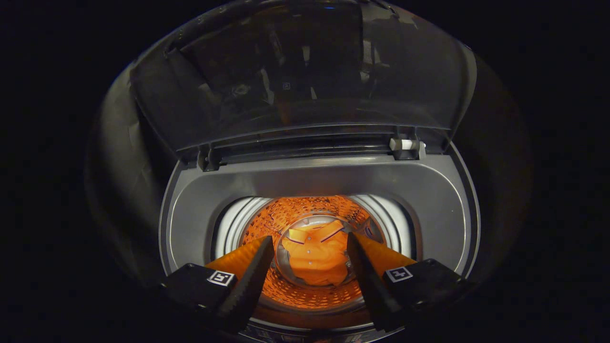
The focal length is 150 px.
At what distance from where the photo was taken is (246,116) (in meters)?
0.139

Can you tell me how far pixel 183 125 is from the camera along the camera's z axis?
5.35 inches

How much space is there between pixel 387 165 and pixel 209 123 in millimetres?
205

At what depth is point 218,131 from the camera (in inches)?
5.98

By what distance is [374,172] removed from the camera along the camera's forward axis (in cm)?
15.3

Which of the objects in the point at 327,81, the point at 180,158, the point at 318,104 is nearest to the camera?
the point at 327,81

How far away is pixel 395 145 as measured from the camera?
13.8cm

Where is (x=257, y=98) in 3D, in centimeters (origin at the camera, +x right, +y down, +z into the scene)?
(-4.9, -8.2, 12.3)

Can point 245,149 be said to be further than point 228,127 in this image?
Yes

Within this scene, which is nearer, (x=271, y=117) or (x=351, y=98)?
(x=351, y=98)

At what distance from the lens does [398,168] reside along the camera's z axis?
142 mm

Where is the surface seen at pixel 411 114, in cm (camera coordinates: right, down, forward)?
(10.7, -7.3, 12.3)

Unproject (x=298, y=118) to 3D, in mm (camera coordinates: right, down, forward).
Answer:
(-11, -63, 143)

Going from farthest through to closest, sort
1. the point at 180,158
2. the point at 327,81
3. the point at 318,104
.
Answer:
the point at 180,158 → the point at 318,104 → the point at 327,81

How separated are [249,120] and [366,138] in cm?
12.9

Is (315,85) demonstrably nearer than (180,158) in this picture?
Yes

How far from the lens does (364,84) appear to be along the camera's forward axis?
0.353 feet

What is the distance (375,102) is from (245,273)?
0.637 ft

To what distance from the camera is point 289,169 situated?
157 millimetres

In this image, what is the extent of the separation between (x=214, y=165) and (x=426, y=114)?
10.55 inches

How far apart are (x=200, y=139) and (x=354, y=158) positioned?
19.2cm

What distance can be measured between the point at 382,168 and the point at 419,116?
3.27 inches

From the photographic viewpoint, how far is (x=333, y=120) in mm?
143
